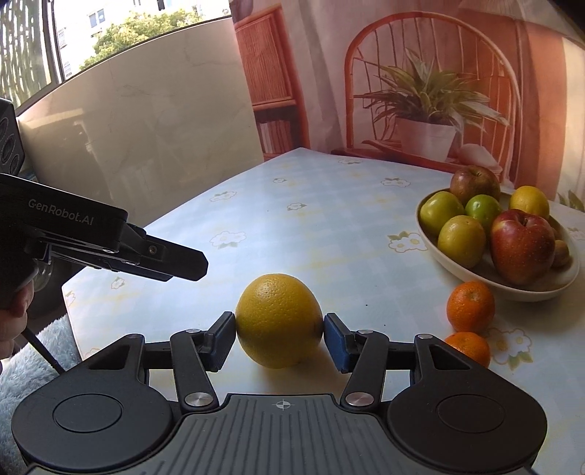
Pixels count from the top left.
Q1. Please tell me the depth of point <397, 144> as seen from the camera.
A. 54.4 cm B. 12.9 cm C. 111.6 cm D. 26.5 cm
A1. A

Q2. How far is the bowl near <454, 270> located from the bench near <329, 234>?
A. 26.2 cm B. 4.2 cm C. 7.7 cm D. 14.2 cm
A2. D

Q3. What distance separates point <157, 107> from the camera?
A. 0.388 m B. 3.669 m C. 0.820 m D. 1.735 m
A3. C

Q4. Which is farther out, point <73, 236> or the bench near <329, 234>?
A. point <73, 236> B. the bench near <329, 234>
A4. B

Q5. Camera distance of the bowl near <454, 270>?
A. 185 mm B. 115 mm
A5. A

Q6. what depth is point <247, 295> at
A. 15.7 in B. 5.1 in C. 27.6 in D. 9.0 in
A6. B

